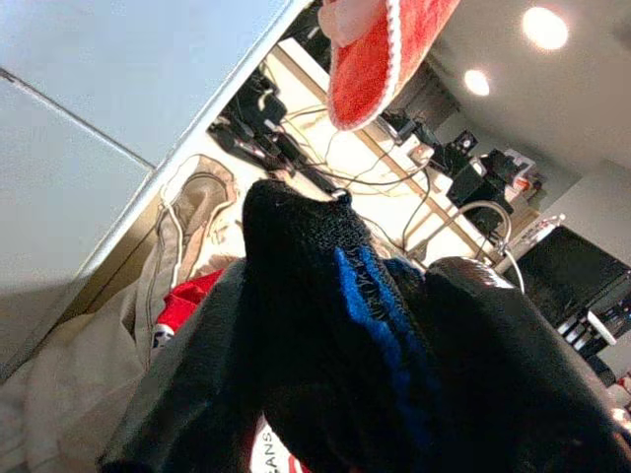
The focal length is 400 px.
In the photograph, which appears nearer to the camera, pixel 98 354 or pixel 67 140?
pixel 67 140

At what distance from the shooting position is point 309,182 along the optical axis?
3.048 ft

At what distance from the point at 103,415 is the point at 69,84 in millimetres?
235

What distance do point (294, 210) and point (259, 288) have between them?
1.6 centimetres

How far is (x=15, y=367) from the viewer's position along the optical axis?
36.3 centimetres

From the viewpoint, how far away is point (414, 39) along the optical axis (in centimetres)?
34.8

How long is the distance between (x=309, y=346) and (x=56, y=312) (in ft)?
1.202

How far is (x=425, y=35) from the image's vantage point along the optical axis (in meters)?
0.349

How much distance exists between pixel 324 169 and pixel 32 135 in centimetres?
92.9

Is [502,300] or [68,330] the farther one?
[68,330]

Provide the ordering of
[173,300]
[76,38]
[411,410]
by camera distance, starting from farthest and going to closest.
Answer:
[173,300], [76,38], [411,410]

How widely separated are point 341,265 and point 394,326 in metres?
0.013

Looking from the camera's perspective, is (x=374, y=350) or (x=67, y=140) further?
(x=67, y=140)

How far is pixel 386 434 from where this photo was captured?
0.202ft

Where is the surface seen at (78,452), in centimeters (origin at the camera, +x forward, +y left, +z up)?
(29.8, 17.9, -16.0)

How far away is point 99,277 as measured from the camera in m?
0.376

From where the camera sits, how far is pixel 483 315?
66mm

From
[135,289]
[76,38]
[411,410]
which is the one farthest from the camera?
[135,289]

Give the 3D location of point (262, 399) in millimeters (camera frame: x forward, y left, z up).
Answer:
(74, 11, -30)

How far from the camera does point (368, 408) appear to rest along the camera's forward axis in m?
0.063

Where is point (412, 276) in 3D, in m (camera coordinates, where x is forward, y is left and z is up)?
(0.083, -0.019, -0.008)

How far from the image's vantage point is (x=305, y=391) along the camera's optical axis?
6.9cm

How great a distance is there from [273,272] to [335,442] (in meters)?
0.031
